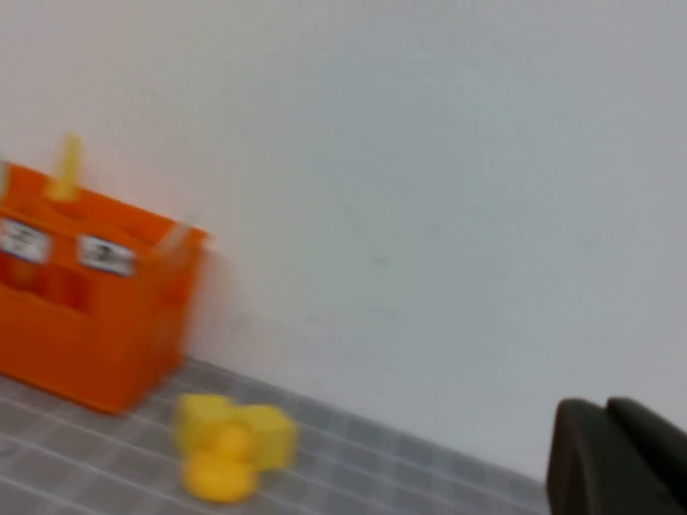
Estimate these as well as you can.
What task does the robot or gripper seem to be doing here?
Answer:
It may be about to pick up the yellow objects, perhaps to tidy them away, though the photo doesn't show this for certain.
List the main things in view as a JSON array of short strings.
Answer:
["orange box with white labels", "yellow objects", "white wall", "grey surface with lines", "dark gripper part"]
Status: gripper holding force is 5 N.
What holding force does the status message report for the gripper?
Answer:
The gripper's holding force is reported as 5 N.
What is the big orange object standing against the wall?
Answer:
It looks like an orange box or bin with openings and white labels on its front.
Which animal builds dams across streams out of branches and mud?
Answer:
Beavers build dams out of branches and mud.
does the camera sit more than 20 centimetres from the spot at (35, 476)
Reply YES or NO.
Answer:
YES.
